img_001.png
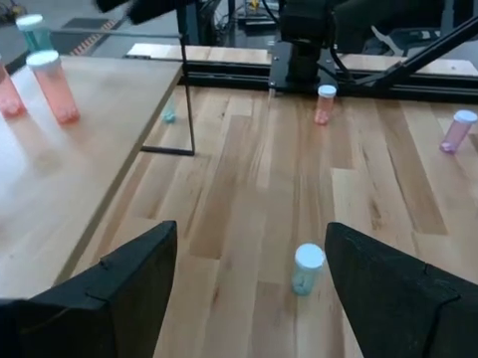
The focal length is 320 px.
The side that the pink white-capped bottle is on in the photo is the left.
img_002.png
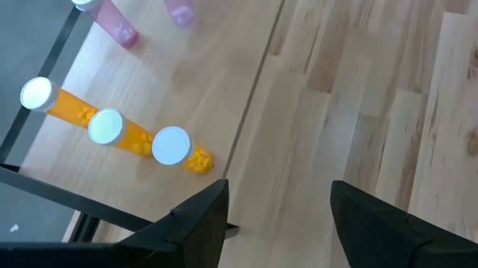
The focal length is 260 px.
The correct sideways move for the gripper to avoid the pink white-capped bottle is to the right.
